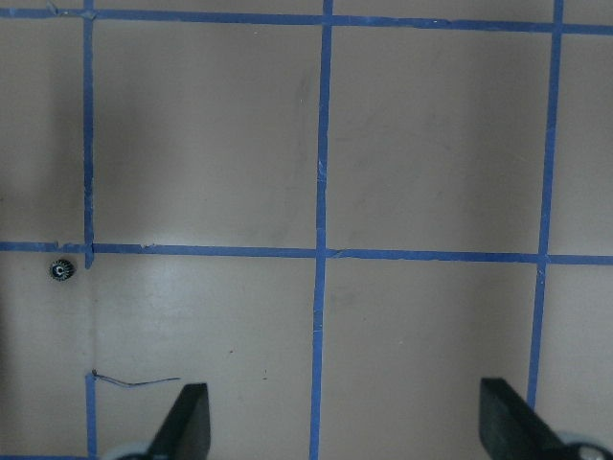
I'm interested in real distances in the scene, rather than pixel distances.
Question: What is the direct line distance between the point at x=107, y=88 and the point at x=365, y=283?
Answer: approx. 33.7 cm

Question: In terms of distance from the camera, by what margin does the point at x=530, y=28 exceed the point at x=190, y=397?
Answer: approx. 32.2 cm

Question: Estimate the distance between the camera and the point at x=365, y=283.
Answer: approx. 47.9 cm

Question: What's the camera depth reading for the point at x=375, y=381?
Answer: approx. 48.9 cm

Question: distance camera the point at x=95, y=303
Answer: approx. 47.9 cm

